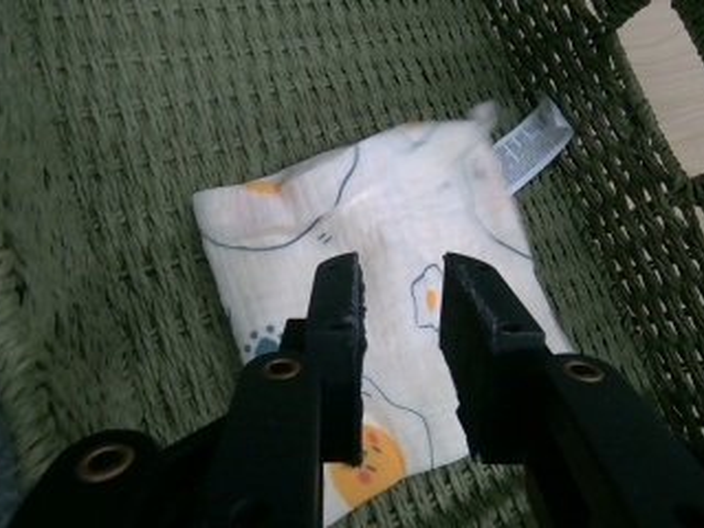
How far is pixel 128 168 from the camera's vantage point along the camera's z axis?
0.697 feet

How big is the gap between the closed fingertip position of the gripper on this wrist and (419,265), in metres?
0.11

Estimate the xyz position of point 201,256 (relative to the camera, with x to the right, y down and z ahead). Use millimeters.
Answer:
(-66, -3, 212)

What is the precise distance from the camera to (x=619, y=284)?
0.27m

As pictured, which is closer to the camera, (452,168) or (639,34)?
(452,168)

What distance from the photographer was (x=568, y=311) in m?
0.26

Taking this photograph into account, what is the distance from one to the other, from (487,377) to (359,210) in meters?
0.14

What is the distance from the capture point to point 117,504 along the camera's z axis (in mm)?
52

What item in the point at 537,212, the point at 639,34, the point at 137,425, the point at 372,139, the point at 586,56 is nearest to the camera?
the point at 137,425

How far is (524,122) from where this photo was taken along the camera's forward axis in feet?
0.93

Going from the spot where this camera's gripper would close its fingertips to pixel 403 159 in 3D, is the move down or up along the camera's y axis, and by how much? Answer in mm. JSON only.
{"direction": "up", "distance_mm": 57}

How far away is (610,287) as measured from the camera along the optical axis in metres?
0.27

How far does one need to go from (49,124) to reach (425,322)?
0.18 m

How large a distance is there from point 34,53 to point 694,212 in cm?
30.6

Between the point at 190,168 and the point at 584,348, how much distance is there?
22.4 centimetres

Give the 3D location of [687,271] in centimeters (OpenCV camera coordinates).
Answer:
(16.4, 0.4, 22.9)

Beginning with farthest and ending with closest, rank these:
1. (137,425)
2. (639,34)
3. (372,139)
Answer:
(639,34) > (372,139) > (137,425)

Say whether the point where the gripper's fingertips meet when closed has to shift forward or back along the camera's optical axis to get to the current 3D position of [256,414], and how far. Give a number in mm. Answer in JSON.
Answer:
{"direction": "back", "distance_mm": 50}

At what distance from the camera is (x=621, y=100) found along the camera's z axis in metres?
0.23

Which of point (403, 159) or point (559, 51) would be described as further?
point (559, 51)

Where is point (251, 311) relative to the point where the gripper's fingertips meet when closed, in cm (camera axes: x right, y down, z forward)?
(-5.3, 1.2, 8.4)

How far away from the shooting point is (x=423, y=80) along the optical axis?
0.909 feet

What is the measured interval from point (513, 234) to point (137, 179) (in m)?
0.18

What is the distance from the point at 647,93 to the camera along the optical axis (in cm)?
34.5

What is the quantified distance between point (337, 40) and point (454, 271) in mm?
210

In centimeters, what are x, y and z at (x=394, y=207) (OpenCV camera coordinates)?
(2.0, -2.6, 21.9)

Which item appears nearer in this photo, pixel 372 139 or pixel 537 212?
pixel 372 139
